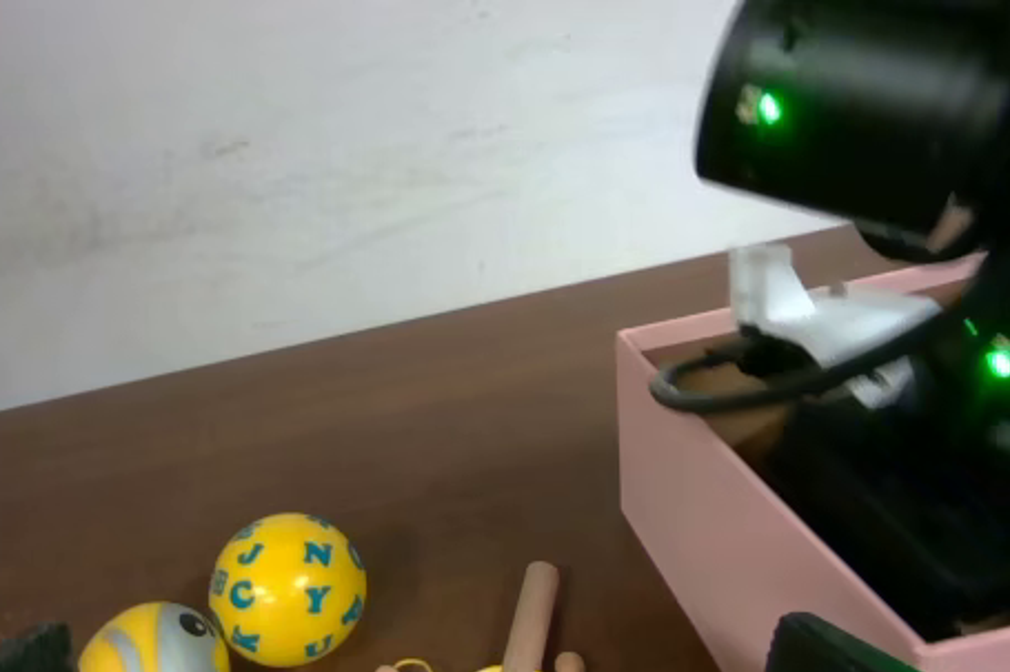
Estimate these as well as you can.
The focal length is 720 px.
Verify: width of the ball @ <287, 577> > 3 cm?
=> Yes.
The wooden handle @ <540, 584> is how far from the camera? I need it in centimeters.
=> 31.4 cm.
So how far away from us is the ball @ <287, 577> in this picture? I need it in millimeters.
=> 281 mm.
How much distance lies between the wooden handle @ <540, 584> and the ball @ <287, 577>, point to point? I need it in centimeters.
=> 10.9 cm.
